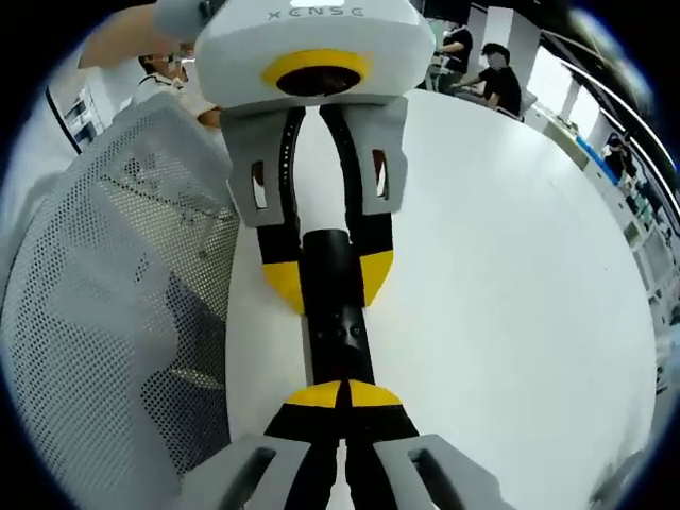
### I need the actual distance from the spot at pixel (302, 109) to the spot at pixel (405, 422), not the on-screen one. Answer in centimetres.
14.1 cm

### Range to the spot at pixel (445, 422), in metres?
0.118 m

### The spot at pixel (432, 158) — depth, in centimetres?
26.4 cm

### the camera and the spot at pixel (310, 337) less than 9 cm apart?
No

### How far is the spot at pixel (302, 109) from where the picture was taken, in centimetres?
9.0 cm

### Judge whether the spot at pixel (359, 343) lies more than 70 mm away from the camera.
Yes

